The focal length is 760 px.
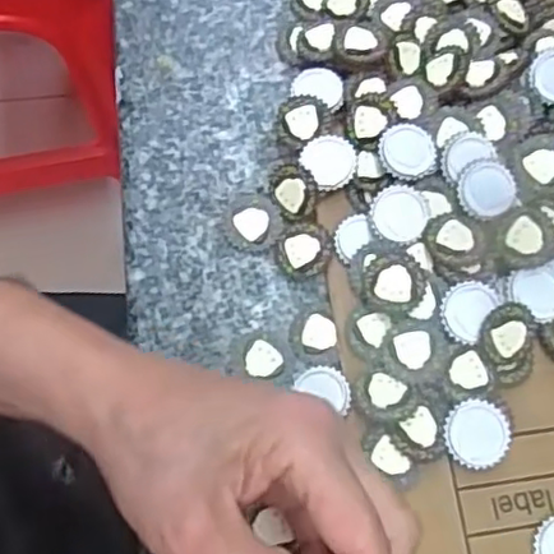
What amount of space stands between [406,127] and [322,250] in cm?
7.3

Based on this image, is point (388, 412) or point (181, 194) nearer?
point (388, 412)

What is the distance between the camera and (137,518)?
24.2 cm

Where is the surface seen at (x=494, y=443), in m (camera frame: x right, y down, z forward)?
(0.092, 0.069, 0.329)

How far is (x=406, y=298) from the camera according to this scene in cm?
33.9

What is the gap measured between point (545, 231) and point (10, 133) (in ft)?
3.441

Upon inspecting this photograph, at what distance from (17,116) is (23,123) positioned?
1.4 cm

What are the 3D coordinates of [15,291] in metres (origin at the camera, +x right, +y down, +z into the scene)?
(-0.103, 0.005, 0.300)

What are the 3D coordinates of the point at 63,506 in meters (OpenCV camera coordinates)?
(-0.112, 0.118, 0.412)

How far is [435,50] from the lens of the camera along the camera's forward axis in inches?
14.76

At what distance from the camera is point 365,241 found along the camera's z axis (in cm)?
35.6

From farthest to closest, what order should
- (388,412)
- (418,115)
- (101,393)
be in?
1. (418,115)
2. (388,412)
3. (101,393)

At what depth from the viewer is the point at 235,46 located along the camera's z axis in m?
0.405

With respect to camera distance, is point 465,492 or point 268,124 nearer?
point 465,492

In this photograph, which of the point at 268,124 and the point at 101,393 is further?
the point at 268,124

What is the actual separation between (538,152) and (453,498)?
16.2 centimetres

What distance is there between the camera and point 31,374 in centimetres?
27.4

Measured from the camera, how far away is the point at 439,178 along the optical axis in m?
0.358

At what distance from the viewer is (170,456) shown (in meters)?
0.245

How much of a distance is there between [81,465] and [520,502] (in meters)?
0.225

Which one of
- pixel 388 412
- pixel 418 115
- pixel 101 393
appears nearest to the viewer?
pixel 101 393

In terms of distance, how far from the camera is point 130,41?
402 millimetres

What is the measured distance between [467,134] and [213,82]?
13.7cm
